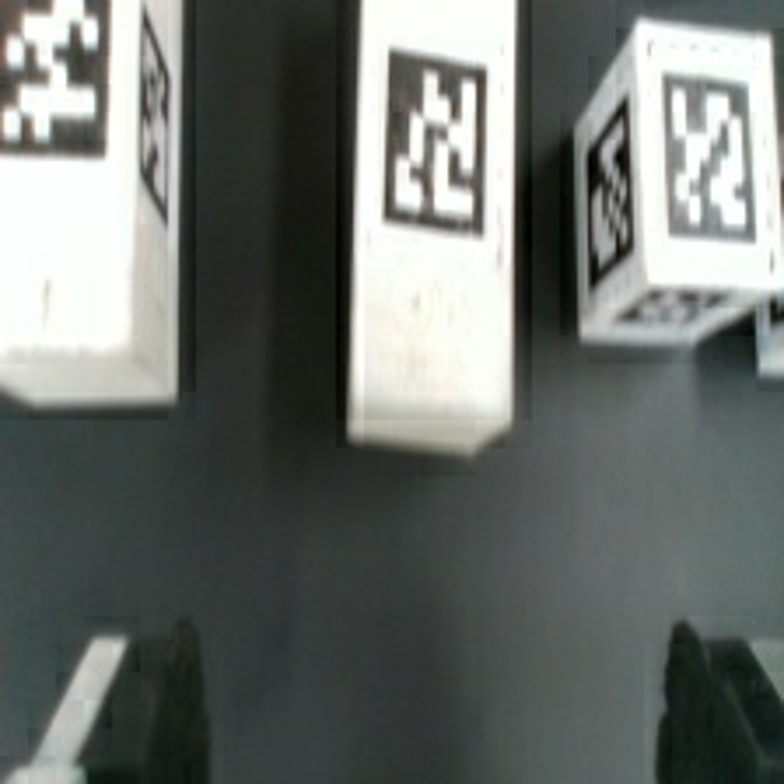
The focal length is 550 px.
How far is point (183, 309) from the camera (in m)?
0.127
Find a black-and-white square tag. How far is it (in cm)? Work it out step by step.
Pixel: (435, 138)
Opposite edges: (390, 143), (484, 143)
Span in pixels = 484 − 390 = 94 px
True span ≈ 1.8 cm
Distance = focal length × true span ÷ span in pixels = 550 × 1.8 ÷ 94 = 10.5 cm
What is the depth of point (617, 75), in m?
0.122
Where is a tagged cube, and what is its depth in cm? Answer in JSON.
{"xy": [92, 96], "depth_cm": 9.9}
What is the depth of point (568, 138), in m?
0.143
